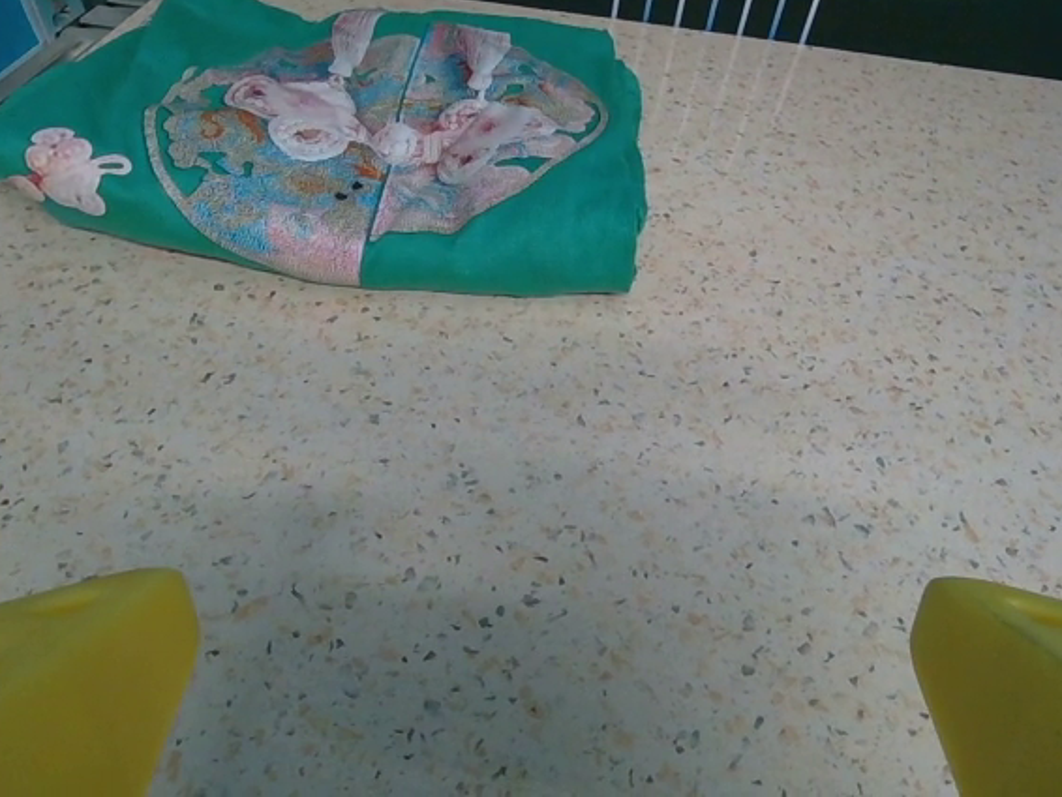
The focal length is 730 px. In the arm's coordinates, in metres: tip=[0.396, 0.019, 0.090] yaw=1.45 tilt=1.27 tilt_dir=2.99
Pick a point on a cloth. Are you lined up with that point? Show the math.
Cloth: pixel (374, 149)
Where the gripper would land if lowered straight down: (510, 788)
Error right in the image ≈ -0.061 m
Error up in the image ≈ 0.192 m
Image right, in the arm's axes = (cos(yaw), sin(yaw)) = (cos(1.45), sin(1.45)) = (0.121, 0.993)
Image up, in the arm's axes = (-sin(yaw), cos(yaw)) = (-0.993, 0.121)
Move = error right · image right + error up · image up = -0.061 · (0.121, 0.993) + 0.192 · (-0.993, 0.121) = (-0.198, -0.037) m
Goal = tip + move = (0.396, 0.019) + (-0.198, -0.037) = (0.198, -0.018) m
Distance to move = √((-0.198)² + (-0.037)²) = 0.201 m
Lined up (within 0.02 m)? 0.201 ≥ 0.02, so no
